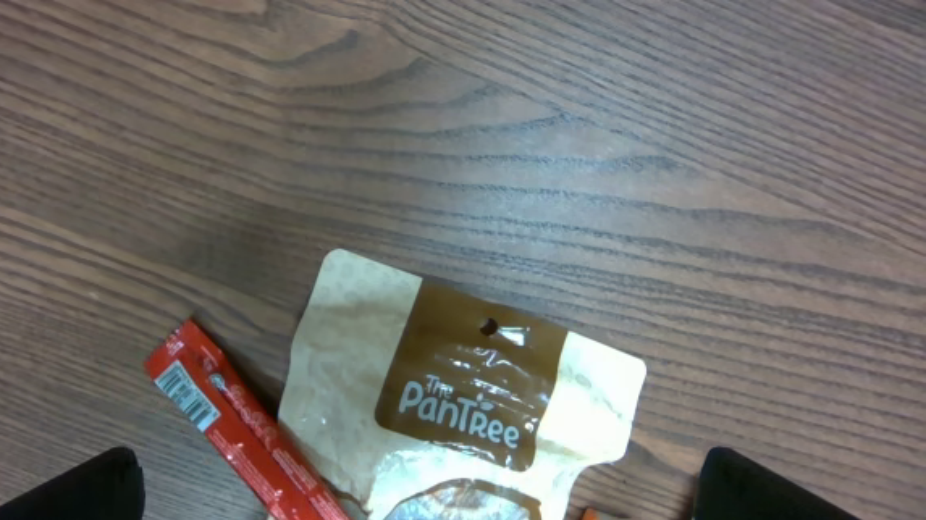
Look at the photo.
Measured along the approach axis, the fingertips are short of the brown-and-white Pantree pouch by 10.6 centimetres.
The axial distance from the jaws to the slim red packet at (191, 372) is 12.2 centimetres.
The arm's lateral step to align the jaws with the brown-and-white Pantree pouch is 1.9 centimetres to the right.
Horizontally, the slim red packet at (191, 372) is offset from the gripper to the left.
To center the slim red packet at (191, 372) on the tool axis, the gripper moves 9.7 centimetres to the left and 6.2 centimetres down.
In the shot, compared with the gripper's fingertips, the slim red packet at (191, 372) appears higher.
